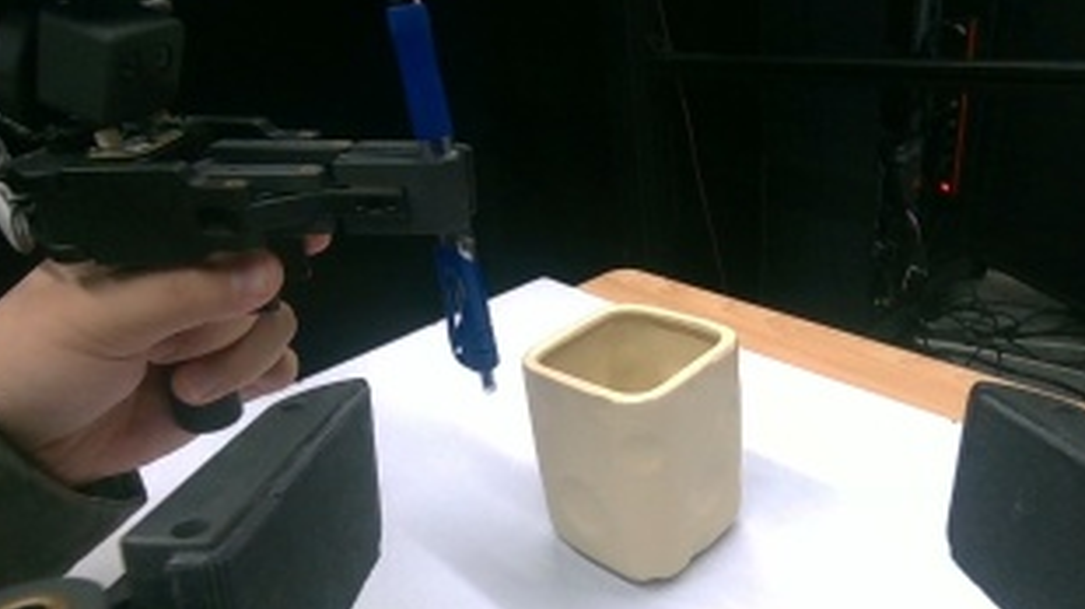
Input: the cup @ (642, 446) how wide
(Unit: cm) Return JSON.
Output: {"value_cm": 9.8}
